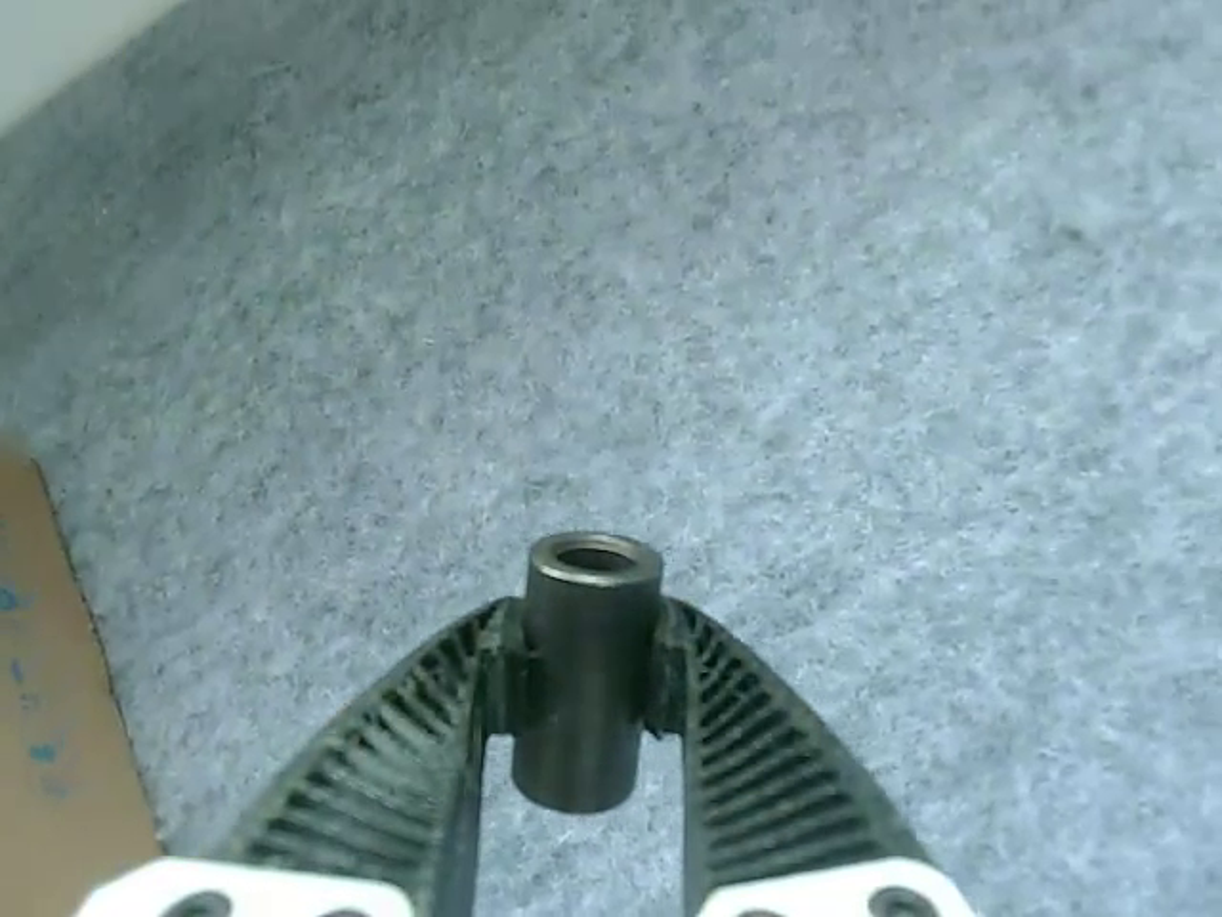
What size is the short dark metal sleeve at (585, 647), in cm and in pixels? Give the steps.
True size ≈ 3.9 cm
Endpoints: (563, 811), (602, 533)
Size in pixels = √((602 - 563)² + (811 - 533)²) = 281 px
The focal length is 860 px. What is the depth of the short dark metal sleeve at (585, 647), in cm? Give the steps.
Distance = focal length · true size / size in pixels = 860 · 3.9 / 281 = 11.9 cm
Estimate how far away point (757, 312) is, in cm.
21.4
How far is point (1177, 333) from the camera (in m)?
0.18
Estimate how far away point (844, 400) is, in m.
0.20
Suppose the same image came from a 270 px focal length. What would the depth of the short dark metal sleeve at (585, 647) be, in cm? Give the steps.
Distance = focal length · true size / size in pixels = 270 · 3.9 / 281 = 3.7 cm
